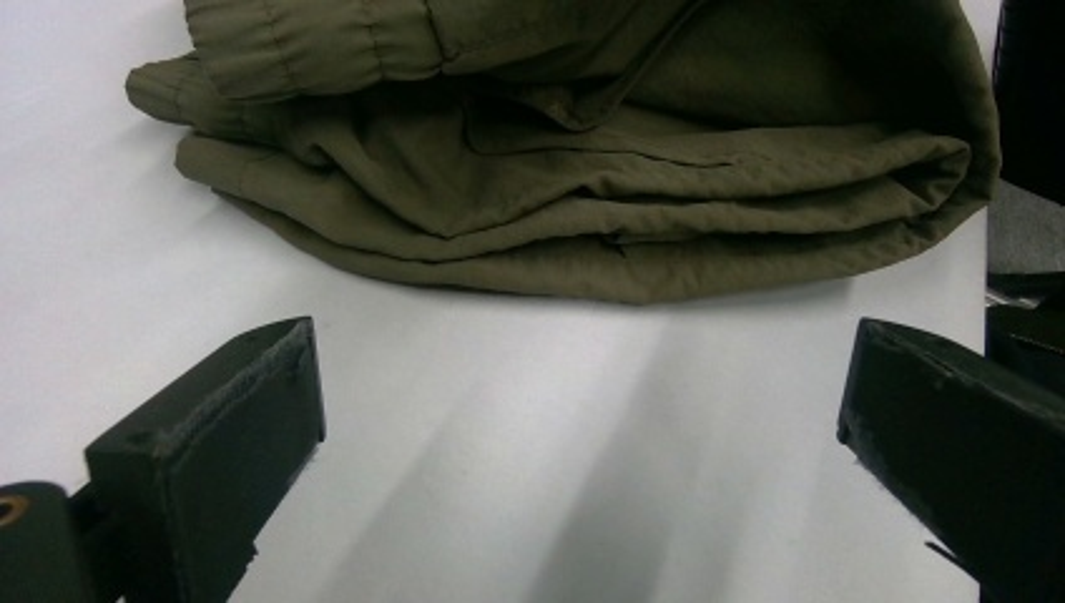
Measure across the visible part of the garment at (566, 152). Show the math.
Physical span ~ 25.0 cm
Opposite edges: (177, 152), (998, 152)
Span in pixels = 998 - 177 = 821 px
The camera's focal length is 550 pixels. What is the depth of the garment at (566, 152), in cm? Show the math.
Depth = focal length * physical span / span in pixels = 550 * 25.0 / 821 = 16.7 cm
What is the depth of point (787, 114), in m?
0.186
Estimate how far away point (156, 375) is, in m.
0.132
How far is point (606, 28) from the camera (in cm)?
16.0
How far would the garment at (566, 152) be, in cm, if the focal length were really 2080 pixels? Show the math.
Depth = focal length * physical span / span in pixels = 2080 * 25.0 / 821 = 63.3 cm
